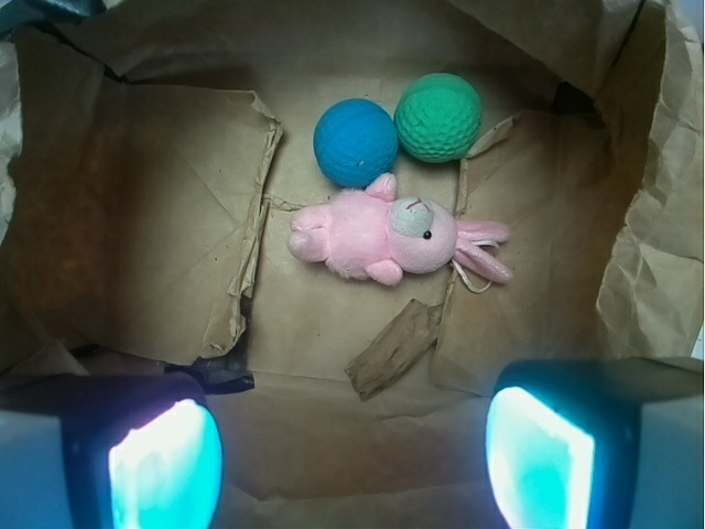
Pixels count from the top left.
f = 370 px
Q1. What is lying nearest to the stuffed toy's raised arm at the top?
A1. A blue ball is right next to that arm.

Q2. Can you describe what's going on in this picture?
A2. A camera looks down into a space lined with crumpled brown paper, where a plush rabbit, two balls and a rough brown piece that looks like wood or bark are lying. Two gripper fingers with brightly glowing, bluish-white inner faces reach in from the bottom corners.

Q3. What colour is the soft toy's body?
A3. Light pink.

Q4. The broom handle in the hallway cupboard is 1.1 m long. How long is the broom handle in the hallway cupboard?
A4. The broom handle is 1.1 m long.

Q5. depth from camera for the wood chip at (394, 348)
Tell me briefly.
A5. Looks like 18.6 cm.

